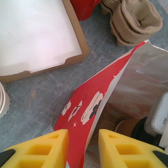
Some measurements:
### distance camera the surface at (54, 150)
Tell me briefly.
63mm or so.

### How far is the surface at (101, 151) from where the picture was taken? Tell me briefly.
The camera is 81mm from the surface at (101, 151).

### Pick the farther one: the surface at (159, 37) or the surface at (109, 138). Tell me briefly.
The surface at (159, 37), I'd say.

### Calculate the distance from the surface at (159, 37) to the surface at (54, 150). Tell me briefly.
Around 537mm.

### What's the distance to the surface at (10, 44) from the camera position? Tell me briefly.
Estimated at 310mm.

